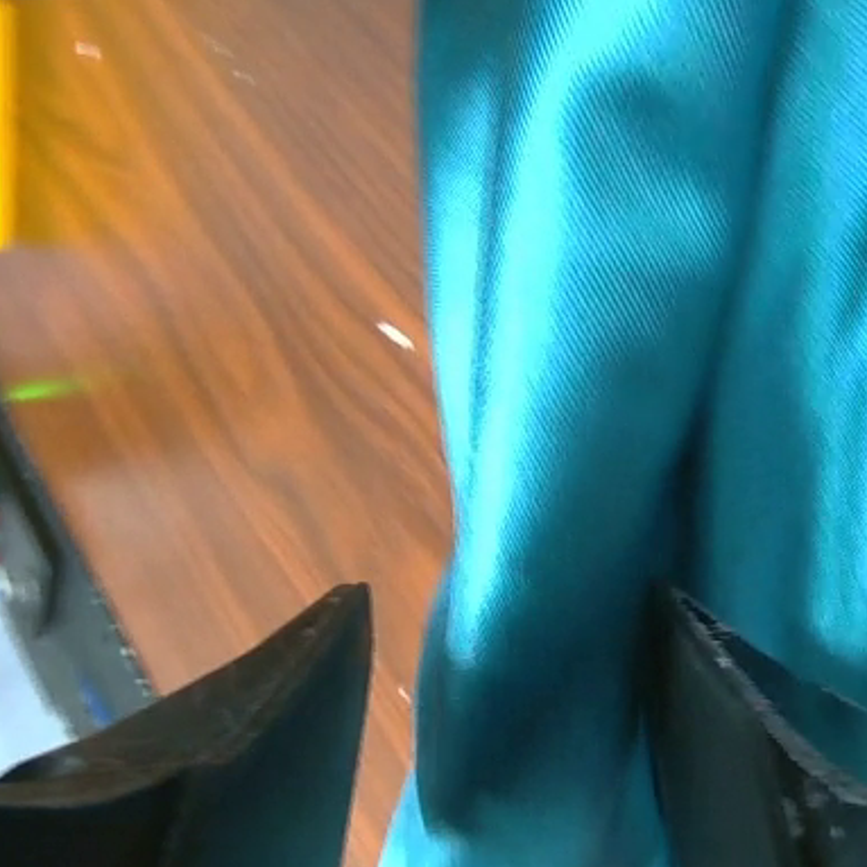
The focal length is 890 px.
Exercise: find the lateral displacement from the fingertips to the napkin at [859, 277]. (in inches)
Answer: 1.8 in to the right or so.
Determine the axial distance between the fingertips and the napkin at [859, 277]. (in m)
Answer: 0.013 m along the approach axis.
